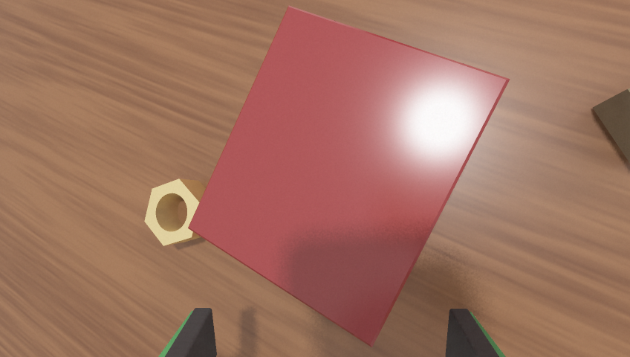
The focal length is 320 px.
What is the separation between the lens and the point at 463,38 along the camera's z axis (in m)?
0.152

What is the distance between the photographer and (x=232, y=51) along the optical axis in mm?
190

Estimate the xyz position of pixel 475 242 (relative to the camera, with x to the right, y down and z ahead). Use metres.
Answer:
(0.072, 0.028, 0.145)

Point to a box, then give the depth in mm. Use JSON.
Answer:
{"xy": [343, 165], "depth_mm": 96}

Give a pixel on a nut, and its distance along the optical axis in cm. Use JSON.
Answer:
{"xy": [167, 210], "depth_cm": 18.6}

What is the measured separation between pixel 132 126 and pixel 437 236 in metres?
0.193

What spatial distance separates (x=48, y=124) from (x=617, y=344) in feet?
1.120

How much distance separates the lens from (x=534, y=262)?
13.8 cm

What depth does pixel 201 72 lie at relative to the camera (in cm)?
19.5

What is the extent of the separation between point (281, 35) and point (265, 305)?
133 millimetres

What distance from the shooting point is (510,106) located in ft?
0.475

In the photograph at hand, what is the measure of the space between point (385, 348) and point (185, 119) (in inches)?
6.56

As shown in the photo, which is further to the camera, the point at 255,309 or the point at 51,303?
the point at 51,303

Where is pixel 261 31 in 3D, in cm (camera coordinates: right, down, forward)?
(-3.1, -8.3, 18.5)

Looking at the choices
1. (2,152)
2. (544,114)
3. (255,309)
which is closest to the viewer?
(544,114)

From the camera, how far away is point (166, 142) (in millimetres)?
199

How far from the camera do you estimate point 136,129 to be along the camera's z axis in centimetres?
20.7

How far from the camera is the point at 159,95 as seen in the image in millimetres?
203

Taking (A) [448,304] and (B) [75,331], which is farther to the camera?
(B) [75,331]
